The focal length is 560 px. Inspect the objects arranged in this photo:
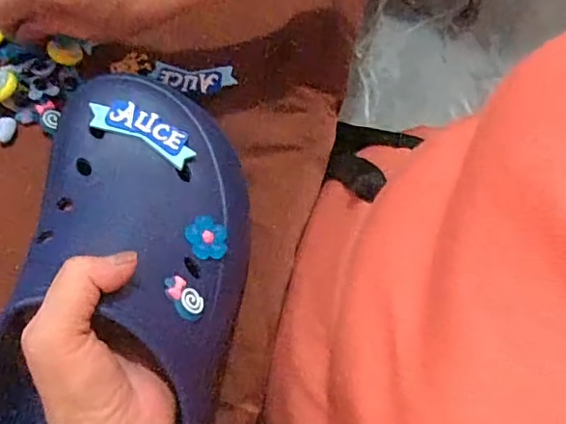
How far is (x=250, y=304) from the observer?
0.36m

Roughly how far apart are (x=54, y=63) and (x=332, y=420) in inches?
12.17

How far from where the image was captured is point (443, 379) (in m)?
0.22

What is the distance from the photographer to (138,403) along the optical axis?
0.25m

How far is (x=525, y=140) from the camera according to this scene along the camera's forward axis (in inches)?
9.20

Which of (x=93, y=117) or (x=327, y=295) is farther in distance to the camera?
(x=327, y=295)

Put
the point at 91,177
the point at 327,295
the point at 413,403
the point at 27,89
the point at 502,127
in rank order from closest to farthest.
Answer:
the point at 413,403 < the point at 502,127 < the point at 91,177 < the point at 327,295 < the point at 27,89

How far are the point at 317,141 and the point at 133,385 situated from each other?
0.22m

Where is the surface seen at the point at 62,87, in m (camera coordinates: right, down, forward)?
(-0.158, -0.089, 0.396)

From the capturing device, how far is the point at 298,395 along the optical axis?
1.173 feet

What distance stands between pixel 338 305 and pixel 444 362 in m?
0.12

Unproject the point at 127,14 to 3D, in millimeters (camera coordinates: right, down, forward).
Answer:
(-89, -113, 321)

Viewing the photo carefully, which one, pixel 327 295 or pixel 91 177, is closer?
pixel 91 177

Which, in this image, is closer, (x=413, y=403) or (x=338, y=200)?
(x=413, y=403)

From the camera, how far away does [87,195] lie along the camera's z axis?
0.30m

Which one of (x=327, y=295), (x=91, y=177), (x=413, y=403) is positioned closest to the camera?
(x=413, y=403)

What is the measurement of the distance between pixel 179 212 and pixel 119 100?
76 mm

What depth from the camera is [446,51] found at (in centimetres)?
116.1

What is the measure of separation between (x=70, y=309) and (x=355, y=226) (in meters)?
0.19

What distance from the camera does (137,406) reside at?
24.8 centimetres

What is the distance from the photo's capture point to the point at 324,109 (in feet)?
1.34

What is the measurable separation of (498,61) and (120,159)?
1041mm

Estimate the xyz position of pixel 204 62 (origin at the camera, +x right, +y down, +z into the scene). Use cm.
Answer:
(-5.8, -11.0, 41.6)
